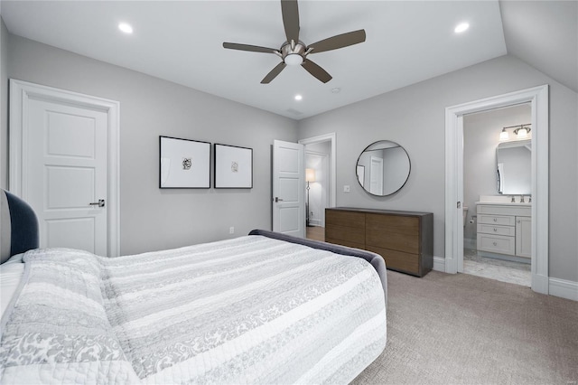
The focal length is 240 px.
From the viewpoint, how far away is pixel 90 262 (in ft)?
4.44

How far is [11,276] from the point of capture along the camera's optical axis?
3.04 feet

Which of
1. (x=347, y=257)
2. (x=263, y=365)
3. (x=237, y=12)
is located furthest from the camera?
(x=237, y=12)

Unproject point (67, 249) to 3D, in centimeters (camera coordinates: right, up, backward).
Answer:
(-134, -35, -145)

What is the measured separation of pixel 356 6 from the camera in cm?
205

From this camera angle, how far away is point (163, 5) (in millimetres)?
2047

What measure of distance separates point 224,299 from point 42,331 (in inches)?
24.2

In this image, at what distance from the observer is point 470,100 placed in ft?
9.95

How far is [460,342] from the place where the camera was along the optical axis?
1.77m

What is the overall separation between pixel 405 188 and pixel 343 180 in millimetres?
1115

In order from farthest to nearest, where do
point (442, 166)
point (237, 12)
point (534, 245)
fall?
point (442, 166) > point (534, 245) > point (237, 12)

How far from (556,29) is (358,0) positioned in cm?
150

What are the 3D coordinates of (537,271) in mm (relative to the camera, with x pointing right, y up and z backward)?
(2697, -857, -2605)

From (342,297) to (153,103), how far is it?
346 centimetres

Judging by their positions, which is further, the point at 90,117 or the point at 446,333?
the point at 90,117

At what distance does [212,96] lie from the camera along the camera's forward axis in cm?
391

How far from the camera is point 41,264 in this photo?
1075mm

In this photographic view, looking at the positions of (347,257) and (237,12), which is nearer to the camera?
(347,257)

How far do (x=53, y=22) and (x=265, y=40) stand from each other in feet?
6.46

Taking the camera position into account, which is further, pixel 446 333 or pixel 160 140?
pixel 160 140

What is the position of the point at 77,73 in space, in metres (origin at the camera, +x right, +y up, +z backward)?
(-2.43, 1.36, -2.76)

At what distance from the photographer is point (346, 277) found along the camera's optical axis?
4.54ft

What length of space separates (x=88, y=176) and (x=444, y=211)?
4.52 m
